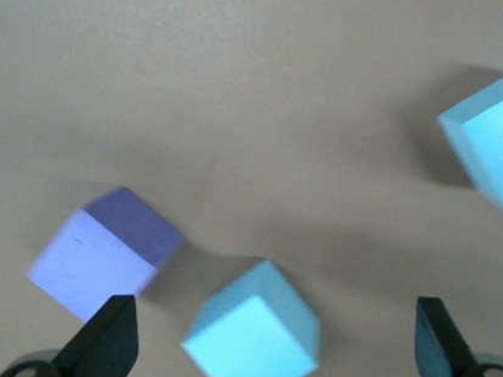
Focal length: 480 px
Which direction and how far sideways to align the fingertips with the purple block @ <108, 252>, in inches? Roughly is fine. 4 left
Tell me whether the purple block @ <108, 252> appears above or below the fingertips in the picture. above
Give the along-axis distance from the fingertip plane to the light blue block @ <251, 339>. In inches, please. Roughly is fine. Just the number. 5
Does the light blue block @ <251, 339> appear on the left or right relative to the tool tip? left
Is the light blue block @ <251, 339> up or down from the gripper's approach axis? down
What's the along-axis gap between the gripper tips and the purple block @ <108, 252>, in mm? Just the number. 124
